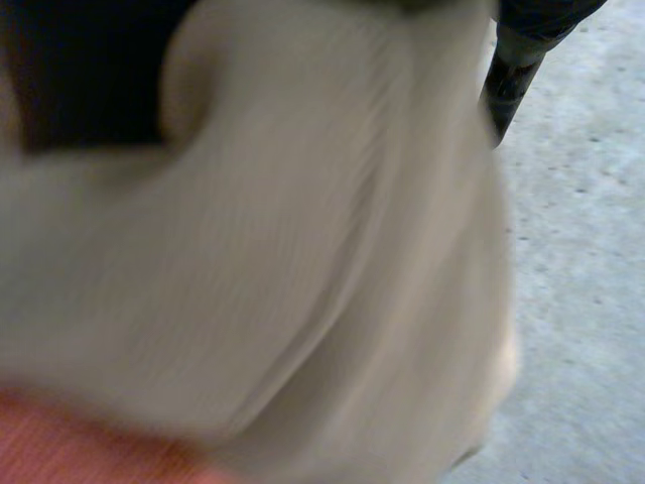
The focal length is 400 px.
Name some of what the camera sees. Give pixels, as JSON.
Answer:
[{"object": "beige cloth", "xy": [303, 253]}]

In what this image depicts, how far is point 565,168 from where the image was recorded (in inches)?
20.74

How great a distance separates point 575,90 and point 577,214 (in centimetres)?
17.4

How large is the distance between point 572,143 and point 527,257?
0.169m

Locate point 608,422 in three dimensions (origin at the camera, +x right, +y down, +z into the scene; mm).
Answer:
(353, 225, 480)

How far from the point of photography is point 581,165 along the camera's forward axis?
1.723 ft

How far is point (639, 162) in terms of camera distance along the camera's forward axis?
0.517 metres

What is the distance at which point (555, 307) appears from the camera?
0.504 meters

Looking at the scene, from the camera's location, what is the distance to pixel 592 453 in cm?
47.9

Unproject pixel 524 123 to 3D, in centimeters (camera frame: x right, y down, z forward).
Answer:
(28.2, -15.8, 54.0)

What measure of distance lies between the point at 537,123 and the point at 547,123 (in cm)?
1.3

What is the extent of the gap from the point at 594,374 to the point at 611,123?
1.084 ft

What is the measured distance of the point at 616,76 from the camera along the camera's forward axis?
1.759ft

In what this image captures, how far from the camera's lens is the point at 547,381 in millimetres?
494

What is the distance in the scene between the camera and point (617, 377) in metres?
0.485
